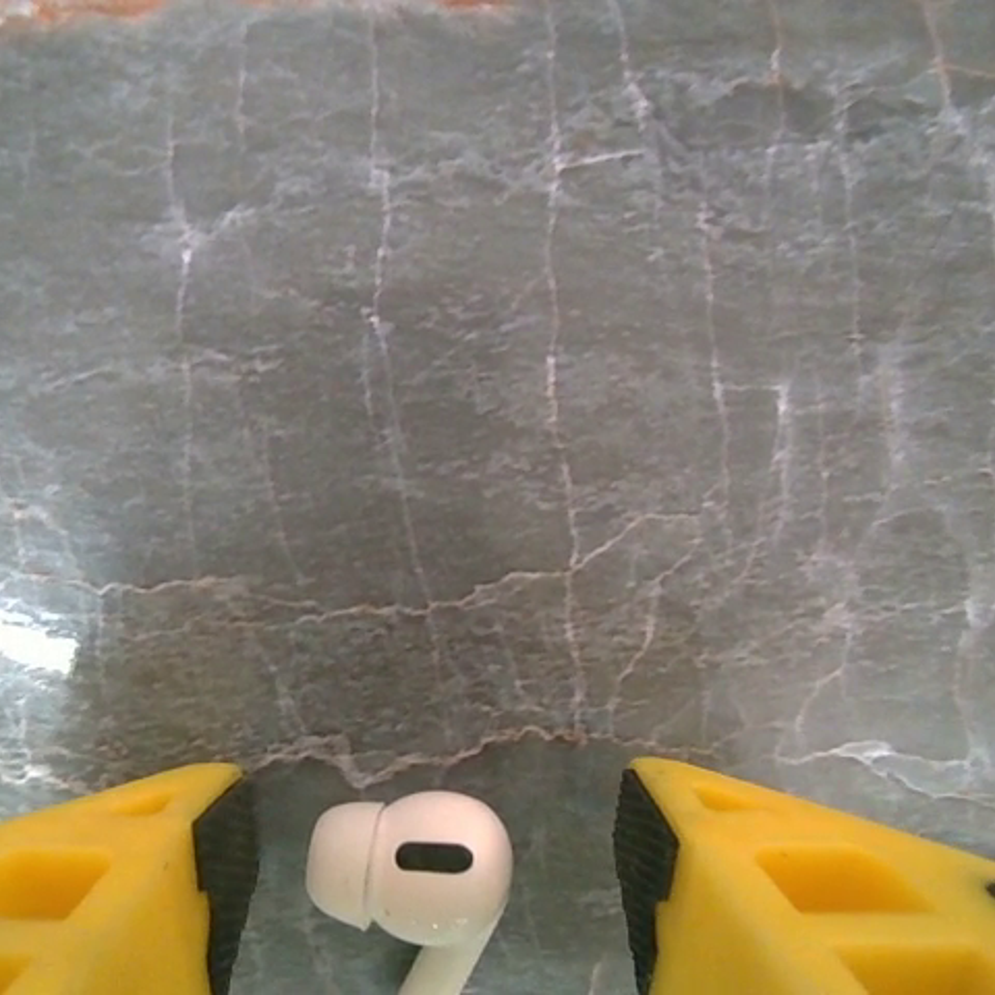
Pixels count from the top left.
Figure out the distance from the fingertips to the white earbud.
Approximately 0.4 inches
